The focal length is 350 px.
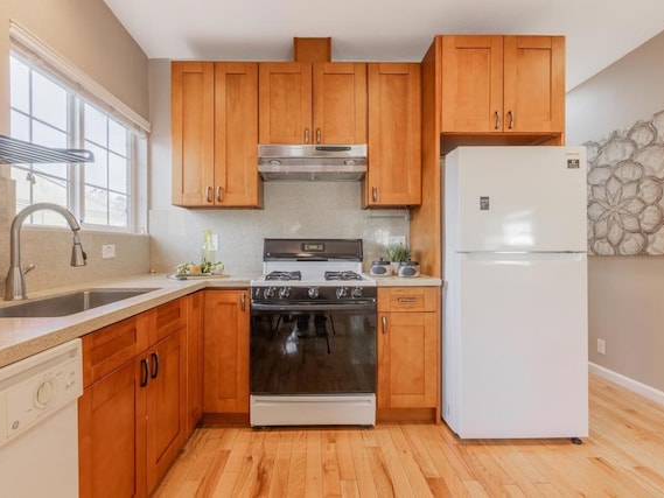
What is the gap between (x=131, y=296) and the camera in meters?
1.68

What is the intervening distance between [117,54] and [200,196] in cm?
106

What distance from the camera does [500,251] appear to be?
203cm

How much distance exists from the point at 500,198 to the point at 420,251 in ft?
2.27

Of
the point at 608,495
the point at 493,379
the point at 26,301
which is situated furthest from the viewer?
the point at 493,379

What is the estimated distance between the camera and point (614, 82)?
2860 mm

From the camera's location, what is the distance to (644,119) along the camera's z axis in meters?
2.62

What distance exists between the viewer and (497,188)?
80.1 inches

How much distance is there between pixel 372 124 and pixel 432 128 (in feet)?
1.37

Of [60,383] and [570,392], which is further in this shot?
[570,392]

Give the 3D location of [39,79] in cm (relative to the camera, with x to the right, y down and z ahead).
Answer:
(-150, -87, 171)

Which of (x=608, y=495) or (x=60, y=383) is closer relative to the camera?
(x=60, y=383)

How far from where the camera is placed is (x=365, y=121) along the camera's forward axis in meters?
2.46

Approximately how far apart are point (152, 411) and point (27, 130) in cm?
148

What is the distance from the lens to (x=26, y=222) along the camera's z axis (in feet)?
5.37

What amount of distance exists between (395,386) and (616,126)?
267 cm

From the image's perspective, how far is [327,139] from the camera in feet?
8.03

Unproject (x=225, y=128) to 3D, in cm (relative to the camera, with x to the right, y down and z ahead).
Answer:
(-75, -85, 243)

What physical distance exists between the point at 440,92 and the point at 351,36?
793mm

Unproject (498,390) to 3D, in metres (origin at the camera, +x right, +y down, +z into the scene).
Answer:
(0.95, 0.81, 2.03)

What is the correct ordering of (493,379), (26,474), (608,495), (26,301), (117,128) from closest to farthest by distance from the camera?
(26,474) < (26,301) < (608,495) < (493,379) < (117,128)

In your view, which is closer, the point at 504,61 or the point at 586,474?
the point at 586,474

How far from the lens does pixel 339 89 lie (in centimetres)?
245
